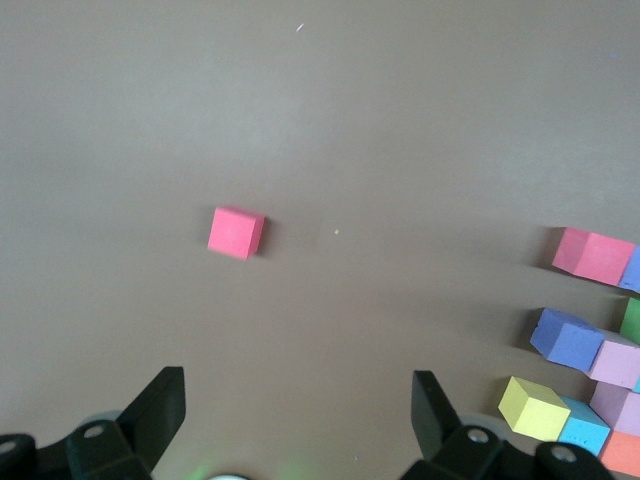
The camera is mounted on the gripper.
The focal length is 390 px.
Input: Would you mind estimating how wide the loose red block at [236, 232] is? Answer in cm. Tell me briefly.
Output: Around 7.2 centimetres across.
